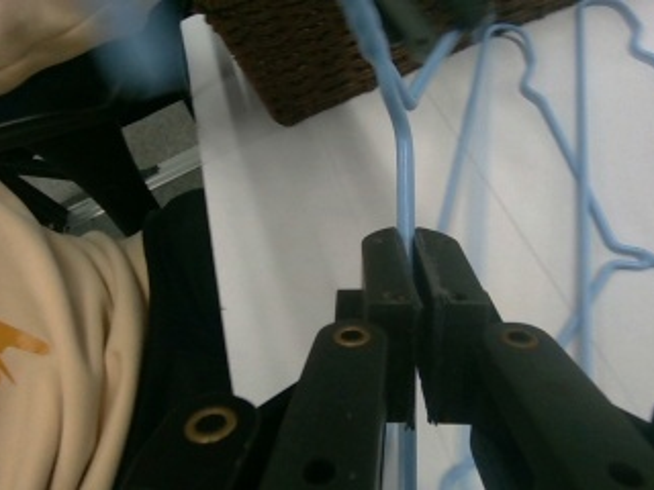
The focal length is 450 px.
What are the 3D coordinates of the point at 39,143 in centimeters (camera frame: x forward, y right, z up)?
(48.1, -29.4, 10.4)

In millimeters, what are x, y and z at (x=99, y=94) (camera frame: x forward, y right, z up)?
(472, -231, 153)

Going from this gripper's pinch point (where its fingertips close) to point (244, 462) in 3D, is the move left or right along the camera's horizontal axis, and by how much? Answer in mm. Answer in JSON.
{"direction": "left", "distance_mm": 28}

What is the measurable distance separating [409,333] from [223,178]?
32.7 cm

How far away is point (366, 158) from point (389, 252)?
25.1 centimetres

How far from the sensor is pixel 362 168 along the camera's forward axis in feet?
1.093

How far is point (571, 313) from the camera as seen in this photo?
0.752 ft

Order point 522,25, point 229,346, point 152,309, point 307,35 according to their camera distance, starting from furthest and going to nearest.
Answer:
point 152,309, point 522,25, point 307,35, point 229,346

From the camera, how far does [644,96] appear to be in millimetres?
278

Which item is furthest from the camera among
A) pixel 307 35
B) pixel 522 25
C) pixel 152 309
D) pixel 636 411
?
pixel 152 309

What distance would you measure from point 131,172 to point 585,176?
513 mm

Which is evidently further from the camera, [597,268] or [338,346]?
[597,268]

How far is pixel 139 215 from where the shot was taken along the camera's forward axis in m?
0.612

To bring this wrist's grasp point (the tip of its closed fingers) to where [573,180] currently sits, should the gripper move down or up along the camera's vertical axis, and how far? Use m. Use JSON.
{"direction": "up", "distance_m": 0.047}

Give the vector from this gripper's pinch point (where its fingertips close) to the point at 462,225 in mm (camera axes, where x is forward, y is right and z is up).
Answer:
(168, 69, 19)

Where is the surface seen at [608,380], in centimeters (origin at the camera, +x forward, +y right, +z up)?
(20.8, 13.9, -6.7)

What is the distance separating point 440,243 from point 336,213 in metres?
0.221

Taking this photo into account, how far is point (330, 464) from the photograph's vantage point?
0.049 metres

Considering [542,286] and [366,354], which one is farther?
[542,286]

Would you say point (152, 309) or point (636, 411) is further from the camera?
point (152, 309)

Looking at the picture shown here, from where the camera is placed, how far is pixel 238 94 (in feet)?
1.409

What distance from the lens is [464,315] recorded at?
74 mm

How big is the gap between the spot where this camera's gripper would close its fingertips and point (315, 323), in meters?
0.178

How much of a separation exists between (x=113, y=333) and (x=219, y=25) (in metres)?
0.250

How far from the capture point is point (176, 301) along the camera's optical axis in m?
0.414

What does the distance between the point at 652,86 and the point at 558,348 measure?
0.308 m

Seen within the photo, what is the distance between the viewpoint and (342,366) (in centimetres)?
6.5
